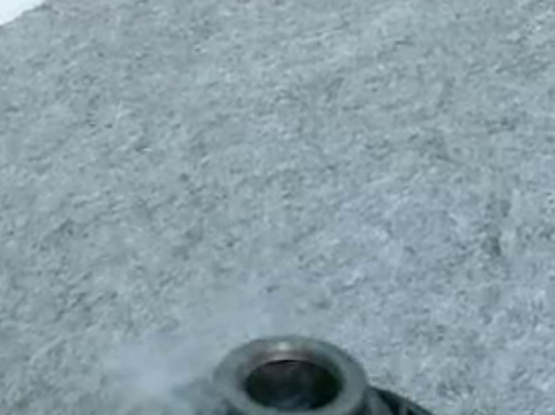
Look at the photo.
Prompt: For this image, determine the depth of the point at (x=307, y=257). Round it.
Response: 28 cm

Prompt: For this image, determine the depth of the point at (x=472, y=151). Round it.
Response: 30 cm

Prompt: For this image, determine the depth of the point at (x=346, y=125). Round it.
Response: 32 cm

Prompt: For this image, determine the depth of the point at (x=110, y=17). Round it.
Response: 42 cm

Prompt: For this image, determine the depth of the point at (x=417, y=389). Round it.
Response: 24 cm

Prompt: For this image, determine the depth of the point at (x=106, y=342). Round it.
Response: 28 cm

